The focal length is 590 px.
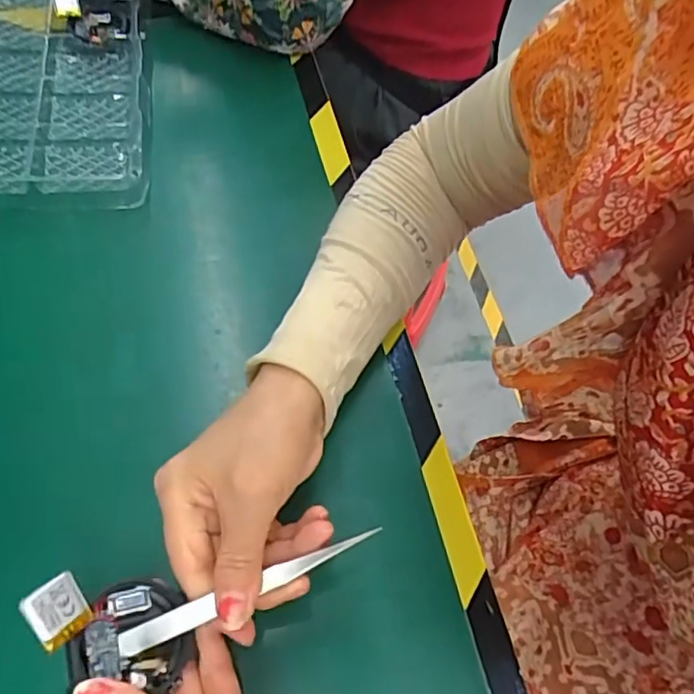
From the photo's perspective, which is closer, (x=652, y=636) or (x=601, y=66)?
(x=601, y=66)

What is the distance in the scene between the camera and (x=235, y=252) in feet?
1.344

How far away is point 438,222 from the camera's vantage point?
371 millimetres

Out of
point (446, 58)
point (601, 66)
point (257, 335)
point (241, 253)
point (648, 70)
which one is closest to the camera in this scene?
point (648, 70)

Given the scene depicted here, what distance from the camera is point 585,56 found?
26.7 cm

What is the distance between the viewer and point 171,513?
25.2 centimetres

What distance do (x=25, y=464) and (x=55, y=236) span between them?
15.9 cm

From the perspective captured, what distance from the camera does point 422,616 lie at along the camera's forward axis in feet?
0.979

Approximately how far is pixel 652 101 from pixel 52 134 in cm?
38.8

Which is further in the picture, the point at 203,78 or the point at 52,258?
the point at 203,78

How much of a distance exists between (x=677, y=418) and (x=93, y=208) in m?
0.368

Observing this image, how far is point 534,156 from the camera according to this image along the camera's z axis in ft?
0.985

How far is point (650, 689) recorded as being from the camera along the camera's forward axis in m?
0.374

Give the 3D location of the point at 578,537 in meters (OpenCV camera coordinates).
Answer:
(0.155, 0.131, 0.419)

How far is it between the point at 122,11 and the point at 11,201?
0.705 feet

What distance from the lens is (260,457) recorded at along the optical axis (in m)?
0.252

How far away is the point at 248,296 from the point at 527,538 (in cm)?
27.3

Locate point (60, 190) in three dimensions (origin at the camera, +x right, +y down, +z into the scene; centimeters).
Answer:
(-20.1, -10.8, 39.7)

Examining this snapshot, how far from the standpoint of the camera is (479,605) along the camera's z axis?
302mm

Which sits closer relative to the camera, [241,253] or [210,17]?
[241,253]

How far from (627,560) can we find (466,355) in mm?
881

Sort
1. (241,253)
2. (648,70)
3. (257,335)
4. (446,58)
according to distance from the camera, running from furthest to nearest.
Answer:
(446,58)
(241,253)
(257,335)
(648,70)

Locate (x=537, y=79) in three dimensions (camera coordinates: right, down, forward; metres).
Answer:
(0.086, -0.123, 0.291)
